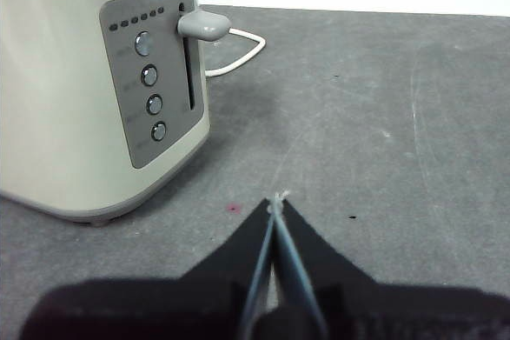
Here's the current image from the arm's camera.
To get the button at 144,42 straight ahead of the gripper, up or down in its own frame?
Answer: up
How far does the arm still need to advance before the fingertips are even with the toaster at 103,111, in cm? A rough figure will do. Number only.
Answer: 10
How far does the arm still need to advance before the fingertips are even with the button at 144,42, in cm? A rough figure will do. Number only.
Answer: 13
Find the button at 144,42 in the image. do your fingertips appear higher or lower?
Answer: lower
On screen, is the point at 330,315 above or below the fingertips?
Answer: below
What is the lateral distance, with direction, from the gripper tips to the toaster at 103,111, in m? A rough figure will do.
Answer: 0.10 left
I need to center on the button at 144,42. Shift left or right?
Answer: left
